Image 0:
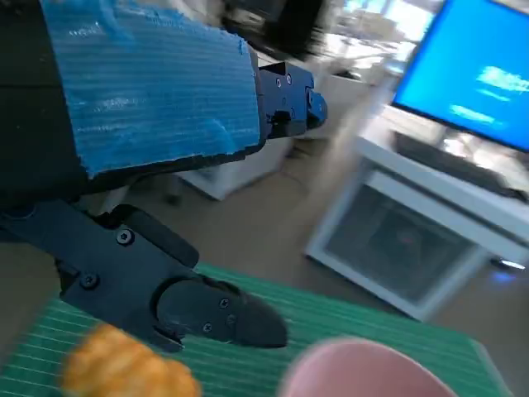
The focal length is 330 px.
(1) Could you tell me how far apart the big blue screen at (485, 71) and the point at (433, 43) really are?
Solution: The big blue screen at (485, 71) and the point at (433, 43) sit about 0.162 metres from each other.
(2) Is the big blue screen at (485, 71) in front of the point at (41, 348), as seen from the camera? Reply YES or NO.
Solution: NO
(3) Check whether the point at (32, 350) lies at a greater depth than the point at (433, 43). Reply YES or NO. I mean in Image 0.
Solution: NO
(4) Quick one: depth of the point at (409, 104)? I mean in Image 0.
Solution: The depth of the point at (409, 104) is 0.923 metres.
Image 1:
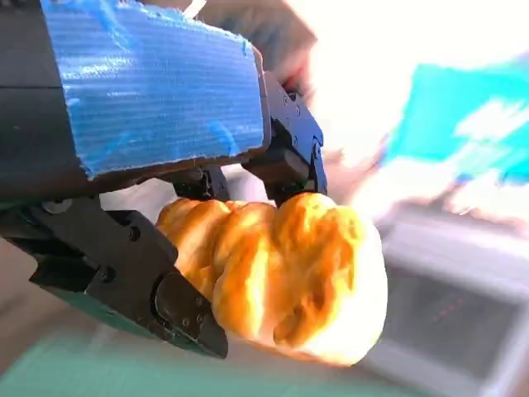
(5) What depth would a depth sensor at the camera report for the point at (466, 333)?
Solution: In camera coordinates, the point at (466, 333) has a depth of 0.832 metres.
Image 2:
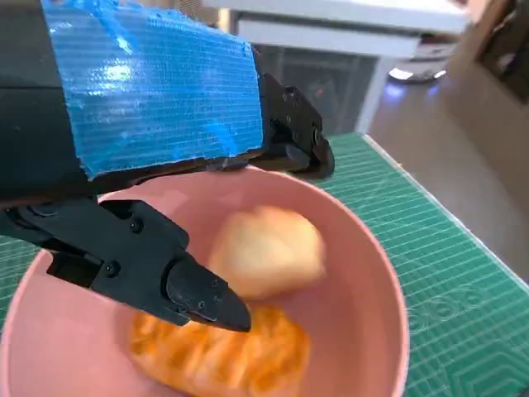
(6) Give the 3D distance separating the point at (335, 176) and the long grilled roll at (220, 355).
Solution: The segment joining the point at (335, 176) and the long grilled roll at (220, 355) has a length of 0.273 metres.
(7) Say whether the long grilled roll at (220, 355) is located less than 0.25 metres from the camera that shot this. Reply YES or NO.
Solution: YES
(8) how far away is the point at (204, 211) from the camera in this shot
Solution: The depth of the point at (204, 211) is 0.251 metres.
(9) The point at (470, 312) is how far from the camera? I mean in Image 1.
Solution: The depth of the point at (470, 312) is 0.833 metres.
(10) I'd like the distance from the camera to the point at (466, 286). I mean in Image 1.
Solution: The camera is separated from the point at (466, 286) by 0.835 metres.
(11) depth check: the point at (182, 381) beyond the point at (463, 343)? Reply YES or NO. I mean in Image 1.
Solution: NO
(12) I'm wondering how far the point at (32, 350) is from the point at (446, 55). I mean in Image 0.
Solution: The point at (446, 55) and the point at (32, 350) are 1.023 metres apart.
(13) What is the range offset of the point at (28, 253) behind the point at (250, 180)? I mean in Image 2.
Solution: The range offset of the point at (28, 253) beyond the point at (250, 180) is 0.042 metres.
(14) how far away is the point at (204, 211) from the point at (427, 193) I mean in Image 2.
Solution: As the crow flies, the point at (427, 193) to the point at (204, 211) is 0.282 metres.
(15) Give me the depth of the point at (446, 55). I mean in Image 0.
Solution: Measured from the camera, the point at (446, 55) is 0.845 metres away.
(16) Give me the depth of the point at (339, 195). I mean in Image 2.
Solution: The camera sees the point at (339, 195) at a depth of 0.373 metres.
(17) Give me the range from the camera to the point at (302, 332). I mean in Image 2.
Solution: From where the picture was taken, the point at (302, 332) is about 0.195 metres away.
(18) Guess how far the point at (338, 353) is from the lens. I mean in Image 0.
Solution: The depth at the point at (338, 353) is 0.298 metres.
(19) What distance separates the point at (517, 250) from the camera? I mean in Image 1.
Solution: The point at (517, 250) lies at roughly 0.813 metres from the camera.
